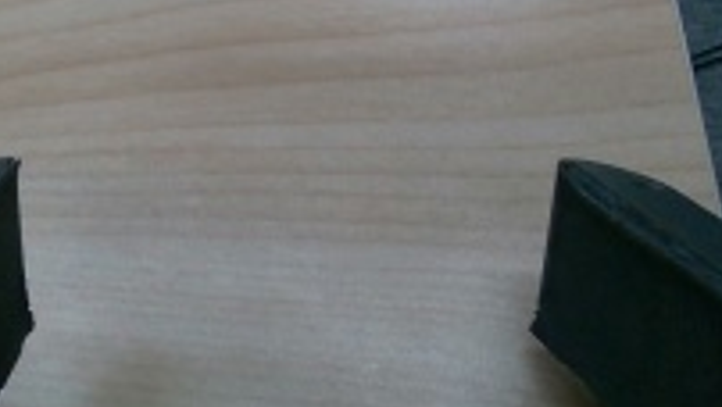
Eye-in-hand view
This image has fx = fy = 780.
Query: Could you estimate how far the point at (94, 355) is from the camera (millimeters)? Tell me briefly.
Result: From where the picture was taken, the point at (94, 355) is about 117 millimeters away.
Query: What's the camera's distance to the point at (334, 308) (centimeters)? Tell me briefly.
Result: Looking through the camera, the point at (334, 308) is about 12.1 centimeters away.
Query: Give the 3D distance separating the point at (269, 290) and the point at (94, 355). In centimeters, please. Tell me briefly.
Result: Straight-line distance, the point at (269, 290) to the point at (94, 355): 2.9 centimeters.
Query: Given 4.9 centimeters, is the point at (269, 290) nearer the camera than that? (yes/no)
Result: no
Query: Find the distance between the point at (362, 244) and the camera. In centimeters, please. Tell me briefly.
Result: The distance between the lens and the point at (362, 244) is 12.6 centimeters.
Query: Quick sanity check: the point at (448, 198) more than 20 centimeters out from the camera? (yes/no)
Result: no
